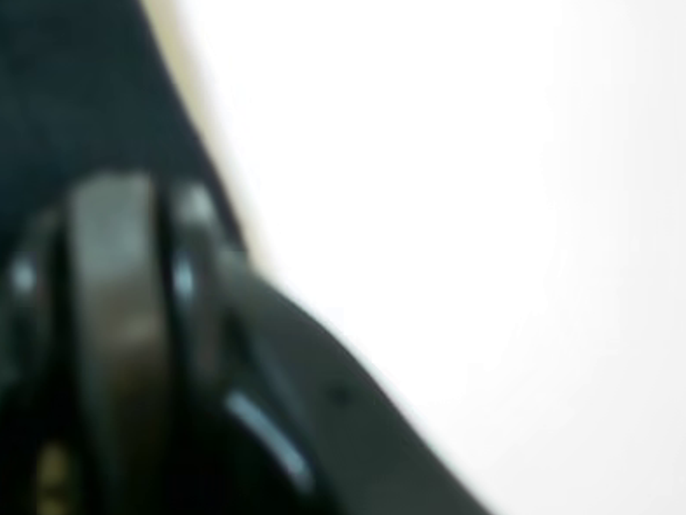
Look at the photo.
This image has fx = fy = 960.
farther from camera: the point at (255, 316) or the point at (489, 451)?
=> The point at (489, 451) is more distant.
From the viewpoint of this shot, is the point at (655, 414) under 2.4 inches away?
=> no
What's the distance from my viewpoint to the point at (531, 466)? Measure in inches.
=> The point at (531, 466) sits about 5.1 inches away.
